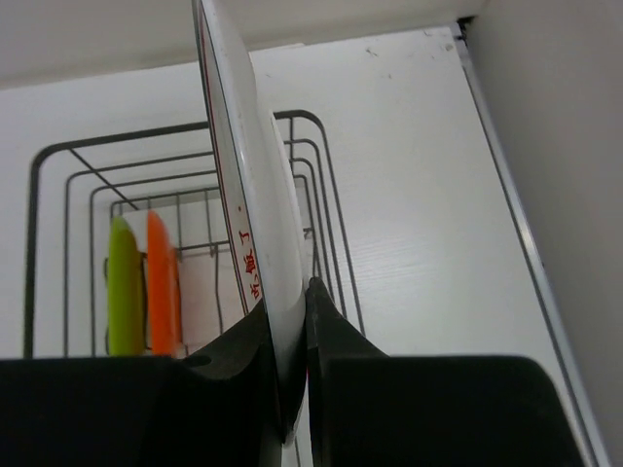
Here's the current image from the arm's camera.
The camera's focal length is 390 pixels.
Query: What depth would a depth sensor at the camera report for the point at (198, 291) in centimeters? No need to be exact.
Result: 40 centimetres
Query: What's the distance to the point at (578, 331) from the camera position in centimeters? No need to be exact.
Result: 40 centimetres
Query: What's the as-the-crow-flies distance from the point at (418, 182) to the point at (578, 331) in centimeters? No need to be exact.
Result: 23 centimetres
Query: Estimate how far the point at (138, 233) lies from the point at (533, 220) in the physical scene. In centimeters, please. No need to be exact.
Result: 45 centimetres
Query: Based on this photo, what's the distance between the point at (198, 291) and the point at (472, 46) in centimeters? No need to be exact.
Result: 48 centimetres
